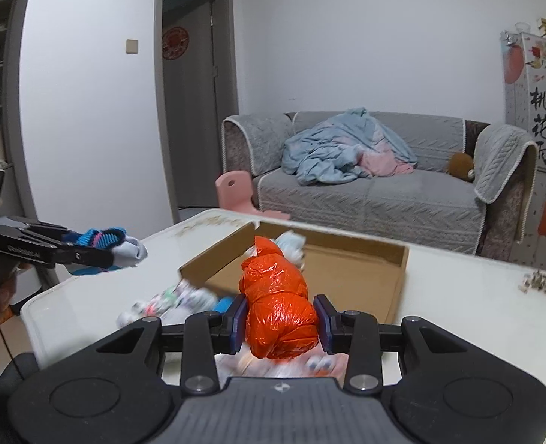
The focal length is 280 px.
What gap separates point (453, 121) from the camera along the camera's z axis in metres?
1.342

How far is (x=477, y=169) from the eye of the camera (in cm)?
112.1

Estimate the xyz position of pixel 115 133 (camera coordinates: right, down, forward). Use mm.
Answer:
(-845, -487, 1283)

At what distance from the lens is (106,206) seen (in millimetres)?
1310

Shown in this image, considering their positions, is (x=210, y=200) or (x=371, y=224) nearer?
(x=371, y=224)

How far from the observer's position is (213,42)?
6.314 feet

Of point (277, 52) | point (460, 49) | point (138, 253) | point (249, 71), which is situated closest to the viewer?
point (138, 253)

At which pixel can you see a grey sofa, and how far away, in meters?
[377,202], 1.196 meters

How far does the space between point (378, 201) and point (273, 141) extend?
2.464 feet

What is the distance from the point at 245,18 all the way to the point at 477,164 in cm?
200.8

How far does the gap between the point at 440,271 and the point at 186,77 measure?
7.652 ft

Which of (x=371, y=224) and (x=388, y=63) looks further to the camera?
(x=388, y=63)

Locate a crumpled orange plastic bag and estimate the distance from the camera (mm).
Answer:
[279, 303], 121 mm

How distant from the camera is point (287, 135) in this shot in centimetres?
177.5

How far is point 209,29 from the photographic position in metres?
1.876

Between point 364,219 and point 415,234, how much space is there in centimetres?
24.9

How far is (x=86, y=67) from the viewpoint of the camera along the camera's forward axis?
102.1cm

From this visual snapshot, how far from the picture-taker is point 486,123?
1235 mm

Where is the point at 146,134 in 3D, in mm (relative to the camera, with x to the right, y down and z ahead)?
(-736, -515, 1454)
